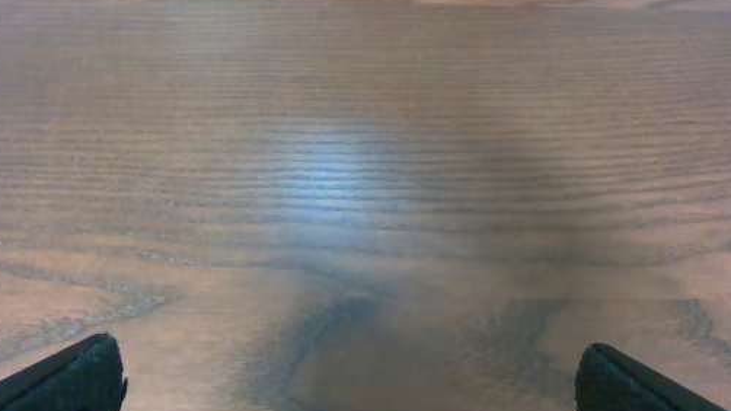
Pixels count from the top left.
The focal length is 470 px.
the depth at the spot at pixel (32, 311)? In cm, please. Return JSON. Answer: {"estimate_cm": 18.0}
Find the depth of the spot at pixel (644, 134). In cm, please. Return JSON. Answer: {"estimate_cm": 24.1}
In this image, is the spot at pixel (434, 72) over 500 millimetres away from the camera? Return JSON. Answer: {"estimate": false}
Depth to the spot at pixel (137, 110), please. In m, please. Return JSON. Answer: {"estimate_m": 0.230}
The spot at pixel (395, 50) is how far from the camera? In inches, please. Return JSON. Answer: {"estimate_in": 10.2}
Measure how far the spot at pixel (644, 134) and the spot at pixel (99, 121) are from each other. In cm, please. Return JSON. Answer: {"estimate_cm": 27.0}
